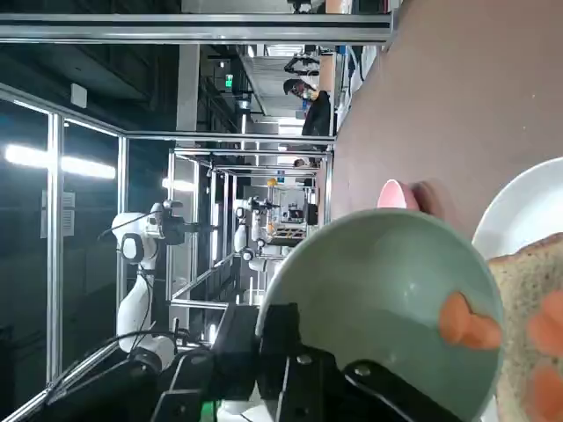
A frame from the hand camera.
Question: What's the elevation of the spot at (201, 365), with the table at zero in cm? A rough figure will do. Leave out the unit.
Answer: 18

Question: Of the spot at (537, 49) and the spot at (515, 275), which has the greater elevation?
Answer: spot at (515, 275)

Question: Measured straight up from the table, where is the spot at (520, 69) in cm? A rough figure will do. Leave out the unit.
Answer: 0

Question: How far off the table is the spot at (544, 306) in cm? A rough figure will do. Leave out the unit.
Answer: 3

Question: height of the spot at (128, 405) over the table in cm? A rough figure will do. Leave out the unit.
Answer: 19

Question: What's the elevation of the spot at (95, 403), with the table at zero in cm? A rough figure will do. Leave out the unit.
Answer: 20

